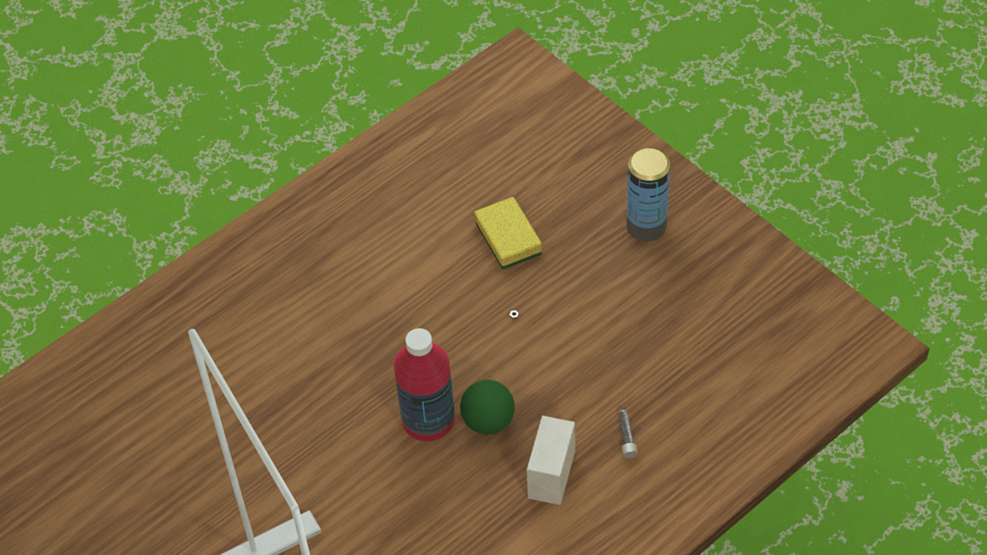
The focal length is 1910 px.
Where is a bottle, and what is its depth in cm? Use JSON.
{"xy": [424, 388], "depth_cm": 224.4}
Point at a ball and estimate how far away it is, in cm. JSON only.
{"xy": [487, 407], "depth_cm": 229.2}
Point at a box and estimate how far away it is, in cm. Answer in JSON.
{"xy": [550, 460], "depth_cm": 223.6}
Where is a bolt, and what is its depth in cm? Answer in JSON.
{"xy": [627, 436], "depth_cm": 231.6}
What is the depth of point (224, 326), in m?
2.45
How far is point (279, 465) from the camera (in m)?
2.33
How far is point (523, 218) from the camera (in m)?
2.51
